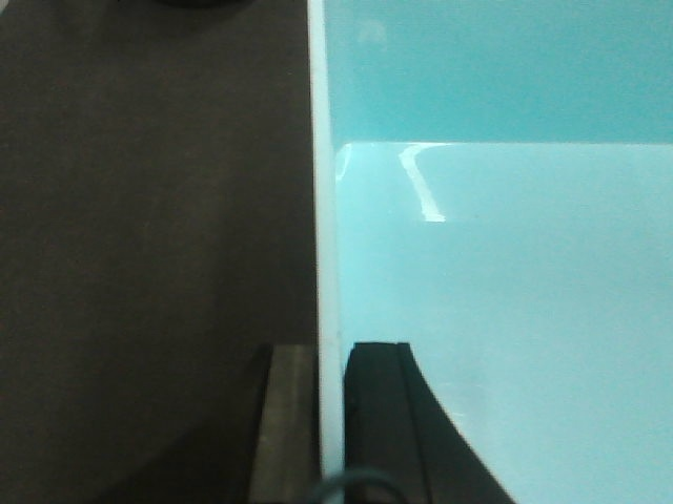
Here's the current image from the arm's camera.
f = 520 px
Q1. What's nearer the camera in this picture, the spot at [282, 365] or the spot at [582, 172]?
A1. The spot at [282, 365]

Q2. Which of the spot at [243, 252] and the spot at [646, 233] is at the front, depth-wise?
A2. The spot at [646, 233]

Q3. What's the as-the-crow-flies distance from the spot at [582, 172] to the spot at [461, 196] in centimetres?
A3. 5.5 cm

